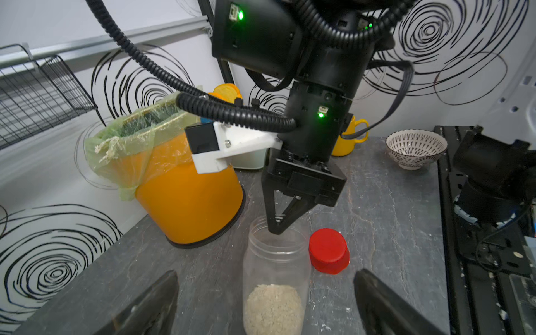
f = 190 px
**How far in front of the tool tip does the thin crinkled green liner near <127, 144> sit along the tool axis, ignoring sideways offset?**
21.8 cm.

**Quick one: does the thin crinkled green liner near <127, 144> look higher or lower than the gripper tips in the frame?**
Higher.

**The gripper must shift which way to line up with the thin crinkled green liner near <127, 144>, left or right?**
Left.

